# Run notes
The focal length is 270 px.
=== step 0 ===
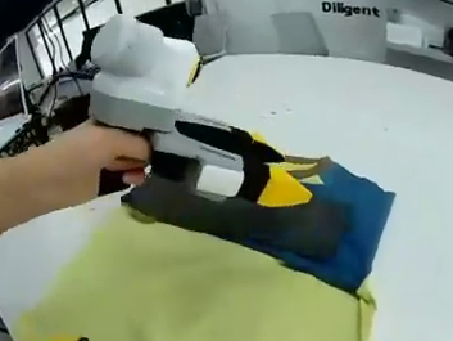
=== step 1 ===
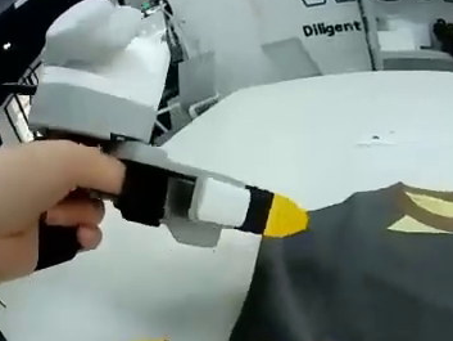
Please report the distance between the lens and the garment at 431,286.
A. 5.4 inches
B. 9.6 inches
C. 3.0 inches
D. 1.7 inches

A

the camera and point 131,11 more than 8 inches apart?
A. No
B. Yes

A

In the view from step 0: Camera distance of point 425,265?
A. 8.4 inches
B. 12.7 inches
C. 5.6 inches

A

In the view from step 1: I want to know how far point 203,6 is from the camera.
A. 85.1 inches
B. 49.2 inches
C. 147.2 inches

A

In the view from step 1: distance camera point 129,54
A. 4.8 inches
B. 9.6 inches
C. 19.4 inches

A

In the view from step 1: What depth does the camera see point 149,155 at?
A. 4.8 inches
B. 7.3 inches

A

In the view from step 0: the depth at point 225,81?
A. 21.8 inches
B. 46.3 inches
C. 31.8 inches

C

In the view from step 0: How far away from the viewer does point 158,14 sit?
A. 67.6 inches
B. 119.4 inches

B

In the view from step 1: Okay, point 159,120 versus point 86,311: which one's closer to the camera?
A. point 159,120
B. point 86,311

B

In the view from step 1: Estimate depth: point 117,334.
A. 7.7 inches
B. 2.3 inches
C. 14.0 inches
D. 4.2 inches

A

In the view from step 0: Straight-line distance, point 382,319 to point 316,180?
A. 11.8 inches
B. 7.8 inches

B

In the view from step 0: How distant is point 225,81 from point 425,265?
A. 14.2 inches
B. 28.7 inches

B

